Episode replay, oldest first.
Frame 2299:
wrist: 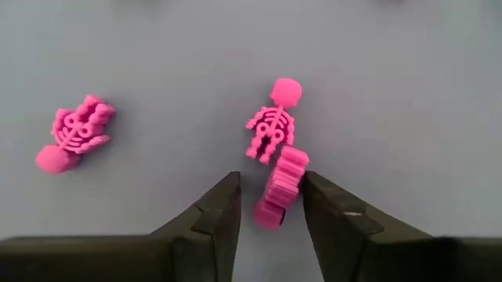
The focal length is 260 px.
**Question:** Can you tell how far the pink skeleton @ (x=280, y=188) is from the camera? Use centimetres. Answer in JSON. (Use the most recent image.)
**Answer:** {"estimate_cm": 9.6}

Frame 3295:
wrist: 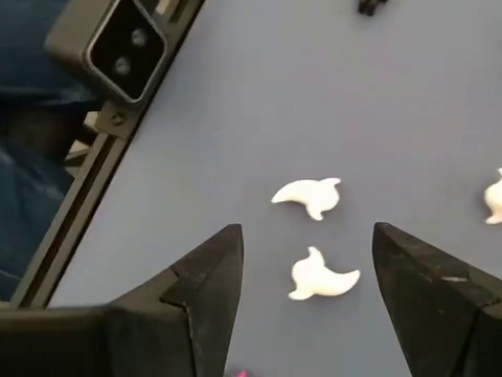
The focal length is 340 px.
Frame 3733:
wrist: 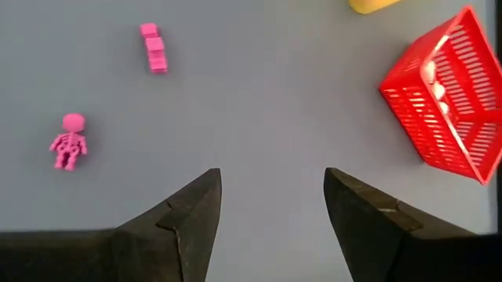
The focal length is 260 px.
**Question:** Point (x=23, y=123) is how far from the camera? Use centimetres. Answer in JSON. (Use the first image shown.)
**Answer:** {"estimate_cm": 11.1}

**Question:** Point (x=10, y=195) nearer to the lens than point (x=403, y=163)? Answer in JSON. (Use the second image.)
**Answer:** {"estimate": false}

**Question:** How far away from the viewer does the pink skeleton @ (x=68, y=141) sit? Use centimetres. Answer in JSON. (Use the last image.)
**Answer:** {"estimate_cm": 15.3}

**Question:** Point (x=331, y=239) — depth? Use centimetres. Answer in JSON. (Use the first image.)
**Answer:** {"estimate_cm": 8.2}

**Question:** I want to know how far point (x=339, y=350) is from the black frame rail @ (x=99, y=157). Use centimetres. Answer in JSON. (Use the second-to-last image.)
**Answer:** {"estimate_cm": 16.8}

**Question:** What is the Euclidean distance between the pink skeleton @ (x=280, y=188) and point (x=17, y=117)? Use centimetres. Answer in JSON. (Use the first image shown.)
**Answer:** {"estimate_cm": 11.8}

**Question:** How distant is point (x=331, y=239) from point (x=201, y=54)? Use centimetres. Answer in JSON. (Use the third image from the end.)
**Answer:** {"estimate_cm": 8.8}

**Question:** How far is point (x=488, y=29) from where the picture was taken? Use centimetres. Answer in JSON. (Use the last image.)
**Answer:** {"estimate_cm": 37.3}

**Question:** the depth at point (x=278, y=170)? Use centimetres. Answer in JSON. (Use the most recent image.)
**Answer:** {"estimate_cm": 22.5}

